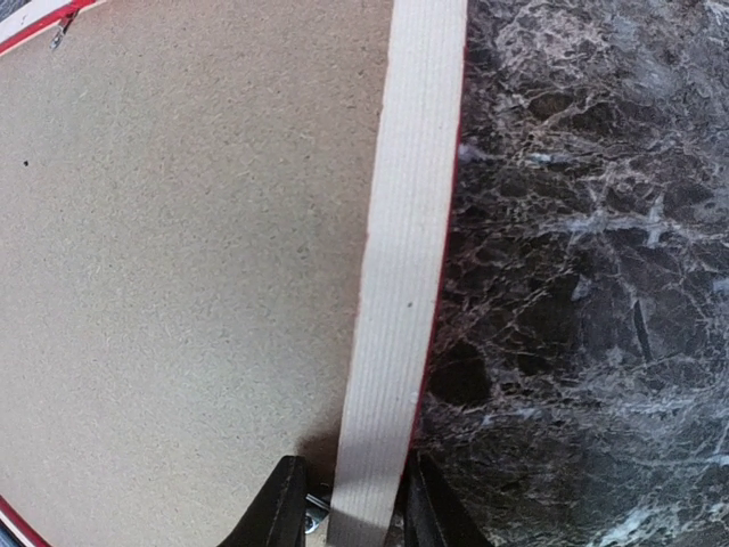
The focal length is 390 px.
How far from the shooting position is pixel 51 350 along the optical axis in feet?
0.398

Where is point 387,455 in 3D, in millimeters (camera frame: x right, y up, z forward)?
(8, -42, 83)

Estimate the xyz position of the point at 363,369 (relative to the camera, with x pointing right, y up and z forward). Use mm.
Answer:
(2, -21, 83)

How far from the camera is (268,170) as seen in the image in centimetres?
9.2

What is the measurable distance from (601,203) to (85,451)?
0.197 metres

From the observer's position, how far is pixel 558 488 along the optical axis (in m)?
0.088

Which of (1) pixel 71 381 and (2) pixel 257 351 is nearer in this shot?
(2) pixel 257 351

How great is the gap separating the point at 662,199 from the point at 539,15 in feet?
0.186

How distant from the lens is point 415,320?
0.260 ft

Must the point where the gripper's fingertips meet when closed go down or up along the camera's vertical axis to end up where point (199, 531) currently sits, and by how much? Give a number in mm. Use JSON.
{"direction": "down", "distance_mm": 39}

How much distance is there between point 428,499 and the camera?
0.227ft

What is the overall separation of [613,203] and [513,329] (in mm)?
40

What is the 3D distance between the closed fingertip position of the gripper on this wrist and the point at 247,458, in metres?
0.032

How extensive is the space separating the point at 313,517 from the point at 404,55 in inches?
4.79

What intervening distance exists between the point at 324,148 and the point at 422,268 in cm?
3.7

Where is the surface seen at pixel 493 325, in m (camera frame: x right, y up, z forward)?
(0.034, -0.012, 0.090)

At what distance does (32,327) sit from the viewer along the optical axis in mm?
124

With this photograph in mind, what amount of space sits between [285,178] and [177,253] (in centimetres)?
3.7

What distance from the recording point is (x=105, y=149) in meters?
0.105

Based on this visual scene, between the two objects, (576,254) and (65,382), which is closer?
(576,254)

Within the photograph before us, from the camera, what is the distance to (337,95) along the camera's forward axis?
3.42 inches

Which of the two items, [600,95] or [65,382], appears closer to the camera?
[600,95]

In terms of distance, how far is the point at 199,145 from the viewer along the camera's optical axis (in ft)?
0.315

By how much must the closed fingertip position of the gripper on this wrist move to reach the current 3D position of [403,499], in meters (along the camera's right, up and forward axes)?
(0.013, -0.011, 0.002)

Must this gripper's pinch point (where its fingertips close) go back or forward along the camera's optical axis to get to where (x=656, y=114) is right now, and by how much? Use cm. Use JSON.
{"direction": "back", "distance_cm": 2.1}
